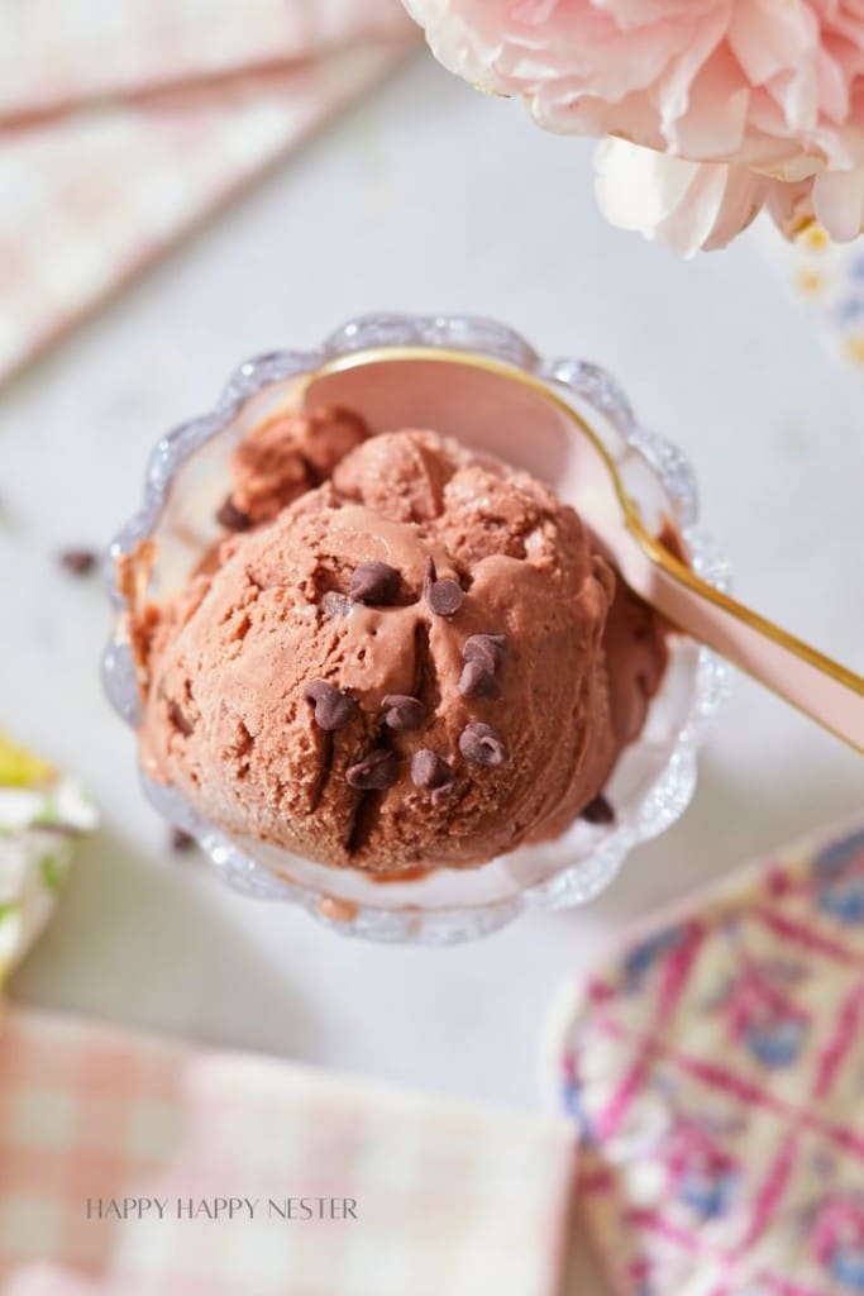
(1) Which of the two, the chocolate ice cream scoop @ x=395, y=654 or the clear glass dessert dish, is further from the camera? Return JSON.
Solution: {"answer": "clear glass dessert dish"}
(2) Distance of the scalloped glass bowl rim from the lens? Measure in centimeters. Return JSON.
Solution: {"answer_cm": 35.6}
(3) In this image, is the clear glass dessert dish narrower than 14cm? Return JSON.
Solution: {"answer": true}
